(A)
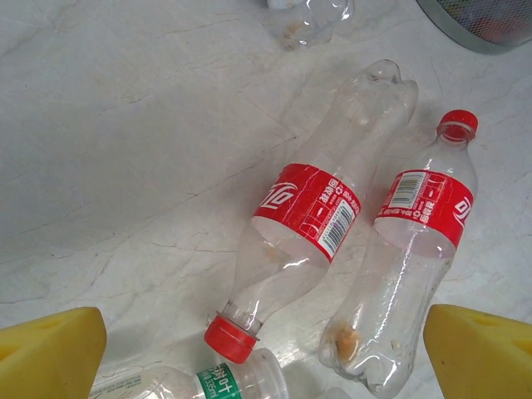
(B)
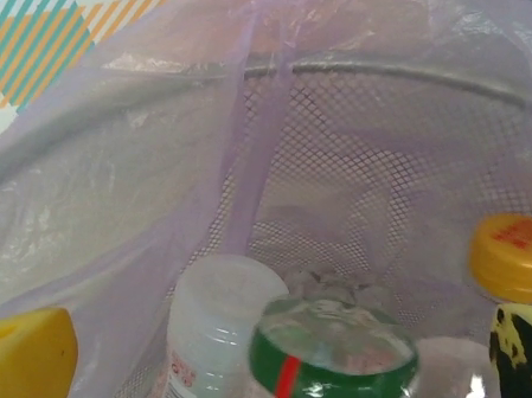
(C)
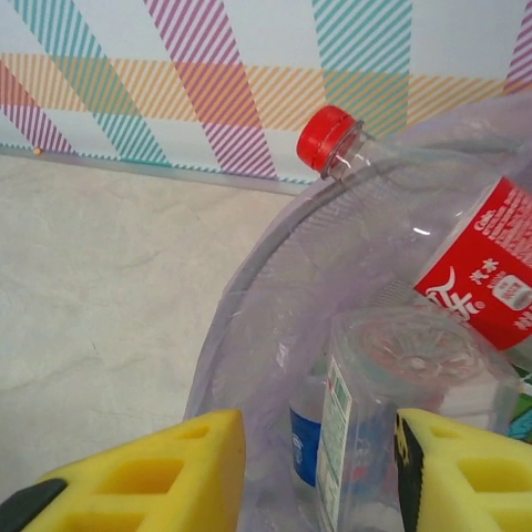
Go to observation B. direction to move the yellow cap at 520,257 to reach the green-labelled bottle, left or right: left
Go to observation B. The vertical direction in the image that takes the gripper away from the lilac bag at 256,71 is down.
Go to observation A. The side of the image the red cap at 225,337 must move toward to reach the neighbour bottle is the right.
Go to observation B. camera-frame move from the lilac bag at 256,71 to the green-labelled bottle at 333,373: 0.025m right, 0.096m down and 0.017m forward
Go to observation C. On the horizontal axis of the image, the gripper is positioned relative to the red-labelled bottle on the left.
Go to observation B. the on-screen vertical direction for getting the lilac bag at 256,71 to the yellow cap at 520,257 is down
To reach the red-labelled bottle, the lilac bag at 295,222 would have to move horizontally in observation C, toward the right.
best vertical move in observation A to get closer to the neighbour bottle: down
